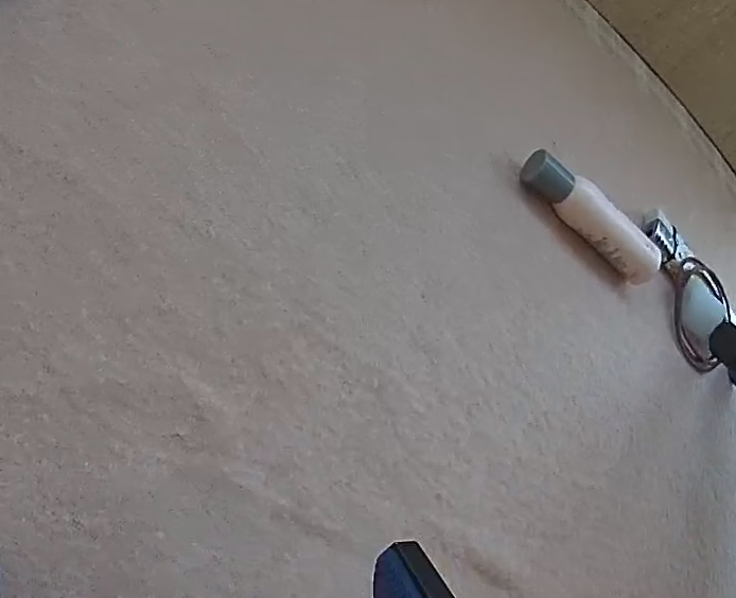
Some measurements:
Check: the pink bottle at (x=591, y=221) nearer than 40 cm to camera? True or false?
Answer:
True
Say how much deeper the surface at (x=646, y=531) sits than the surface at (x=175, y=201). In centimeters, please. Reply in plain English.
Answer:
That's about 6.4 cm.
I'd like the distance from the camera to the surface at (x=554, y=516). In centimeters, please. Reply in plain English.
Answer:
Estimated at 19.6 cm.
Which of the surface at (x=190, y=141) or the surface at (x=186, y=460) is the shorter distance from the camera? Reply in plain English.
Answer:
The surface at (x=186, y=460) is closer to the camera.
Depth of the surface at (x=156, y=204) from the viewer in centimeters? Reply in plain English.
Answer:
Its depth is about 15.6 cm.
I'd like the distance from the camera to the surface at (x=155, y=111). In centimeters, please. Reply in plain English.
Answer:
Depth: 16.7 cm.
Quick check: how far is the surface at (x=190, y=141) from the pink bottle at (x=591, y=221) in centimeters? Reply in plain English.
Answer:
Somewhere around 15.7 cm.
